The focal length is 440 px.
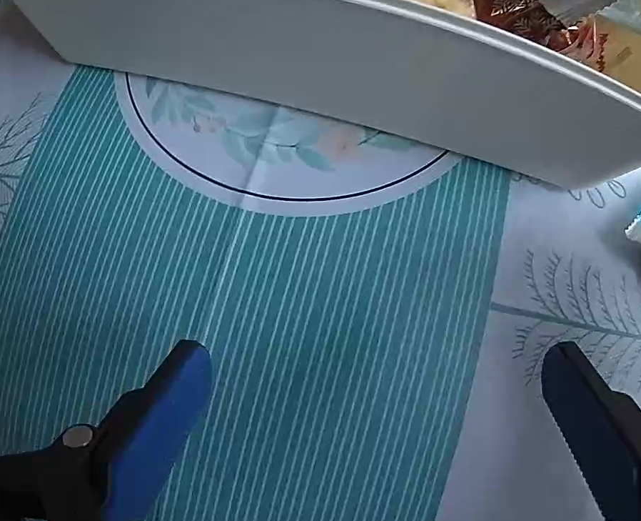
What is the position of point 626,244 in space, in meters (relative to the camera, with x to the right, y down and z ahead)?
(0.152, -0.005, 0.181)

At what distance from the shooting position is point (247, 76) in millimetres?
165

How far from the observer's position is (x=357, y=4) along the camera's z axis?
10.4 centimetres

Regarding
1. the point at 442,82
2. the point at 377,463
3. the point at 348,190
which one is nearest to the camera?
the point at 442,82

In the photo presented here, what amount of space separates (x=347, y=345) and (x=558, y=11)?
0.476ft

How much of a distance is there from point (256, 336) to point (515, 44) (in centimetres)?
13.6

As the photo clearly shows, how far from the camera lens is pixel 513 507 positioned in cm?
15.7

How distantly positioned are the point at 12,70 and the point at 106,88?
0.077 m

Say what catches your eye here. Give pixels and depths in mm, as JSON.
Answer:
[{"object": "white bin", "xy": [345, 43], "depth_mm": 124}]

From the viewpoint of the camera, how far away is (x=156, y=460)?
0.276 feet

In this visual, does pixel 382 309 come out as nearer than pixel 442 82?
No

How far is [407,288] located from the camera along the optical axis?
0.175 m

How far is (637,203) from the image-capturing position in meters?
0.186

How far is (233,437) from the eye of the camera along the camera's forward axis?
0.530 feet

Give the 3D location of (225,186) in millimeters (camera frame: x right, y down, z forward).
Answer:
(-40, -31, 180)

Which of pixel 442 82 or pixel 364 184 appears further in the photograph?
pixel 364 184

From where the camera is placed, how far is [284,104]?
18.3cm

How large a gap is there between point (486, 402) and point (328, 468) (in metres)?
0.070
